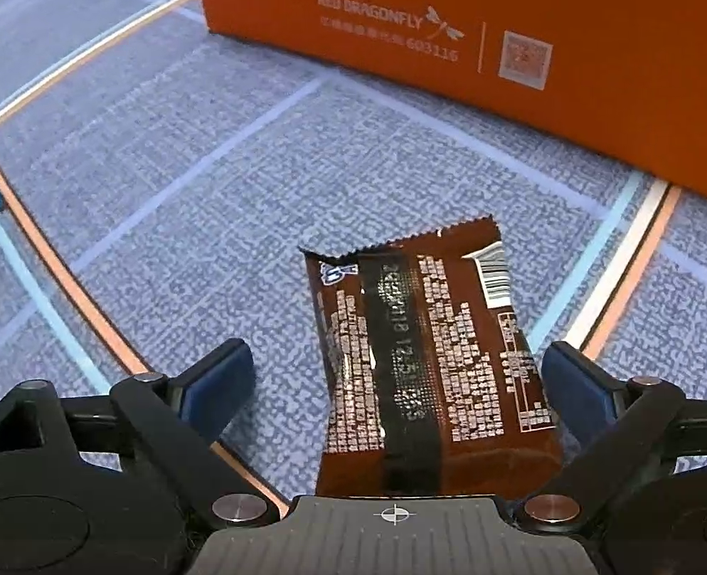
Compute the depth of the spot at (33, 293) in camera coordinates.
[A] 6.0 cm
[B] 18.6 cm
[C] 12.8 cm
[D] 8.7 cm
B
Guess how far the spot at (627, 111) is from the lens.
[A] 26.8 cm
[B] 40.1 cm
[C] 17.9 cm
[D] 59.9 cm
C
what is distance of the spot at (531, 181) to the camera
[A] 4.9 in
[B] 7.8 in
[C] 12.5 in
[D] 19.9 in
B
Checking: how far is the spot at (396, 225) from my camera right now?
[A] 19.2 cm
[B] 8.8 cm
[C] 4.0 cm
A
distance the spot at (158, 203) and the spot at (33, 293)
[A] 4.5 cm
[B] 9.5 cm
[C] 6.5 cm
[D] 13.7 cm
C
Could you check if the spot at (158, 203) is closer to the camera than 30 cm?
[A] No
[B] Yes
B
